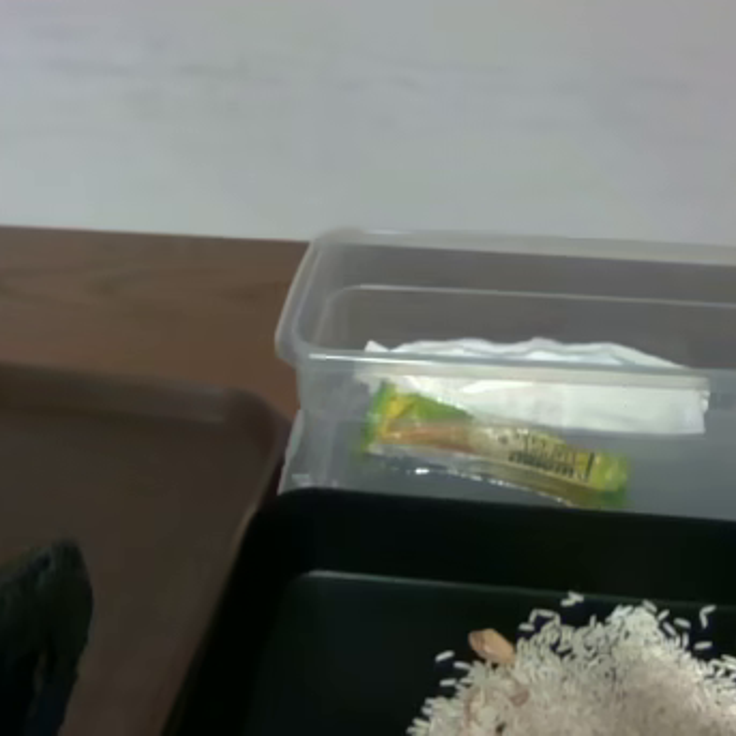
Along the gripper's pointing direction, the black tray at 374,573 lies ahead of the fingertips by 16.4 cm.
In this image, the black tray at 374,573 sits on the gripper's left.
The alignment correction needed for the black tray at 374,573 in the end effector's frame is 2.2 cm to the left and 14.6 cm down.
